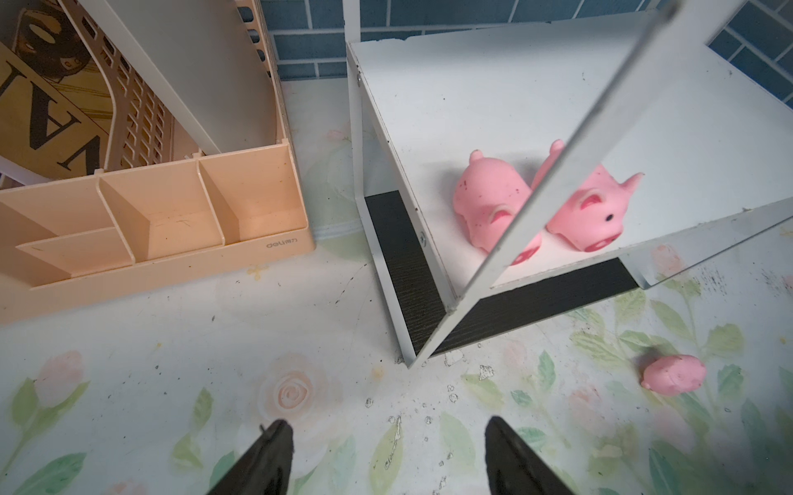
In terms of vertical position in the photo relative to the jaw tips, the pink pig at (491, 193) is further up.
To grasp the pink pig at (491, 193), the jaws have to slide right.
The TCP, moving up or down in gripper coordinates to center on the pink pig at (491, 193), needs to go 6 centimetres up.
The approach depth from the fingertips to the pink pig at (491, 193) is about 5 centimetres.
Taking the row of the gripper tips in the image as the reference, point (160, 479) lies below it.
